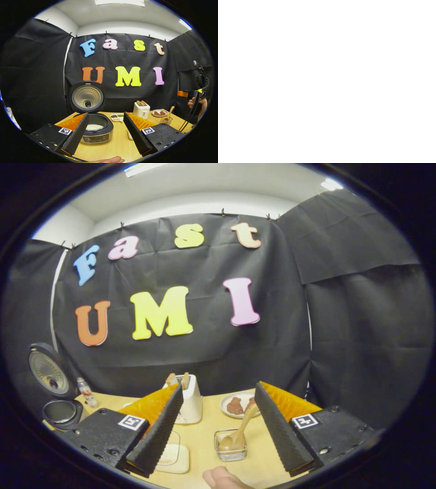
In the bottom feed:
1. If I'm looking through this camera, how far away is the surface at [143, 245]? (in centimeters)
around 75.7 centimeters
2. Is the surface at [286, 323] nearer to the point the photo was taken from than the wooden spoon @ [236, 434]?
no
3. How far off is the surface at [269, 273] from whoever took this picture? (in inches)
around 33.8 inches
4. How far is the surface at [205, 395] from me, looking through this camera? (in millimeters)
around 757 millimeters
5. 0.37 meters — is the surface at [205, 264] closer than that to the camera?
no
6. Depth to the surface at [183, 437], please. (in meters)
around 0.340 meters
